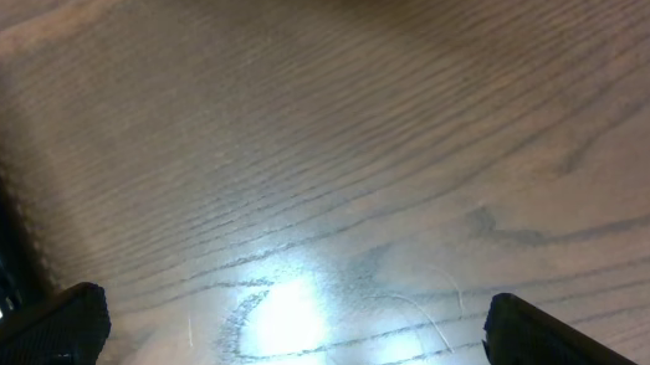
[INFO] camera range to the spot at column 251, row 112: 222 millimetres
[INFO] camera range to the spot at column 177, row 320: 251 millimetres
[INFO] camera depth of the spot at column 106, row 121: 225 millimetres
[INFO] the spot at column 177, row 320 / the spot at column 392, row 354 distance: 136 millimetres
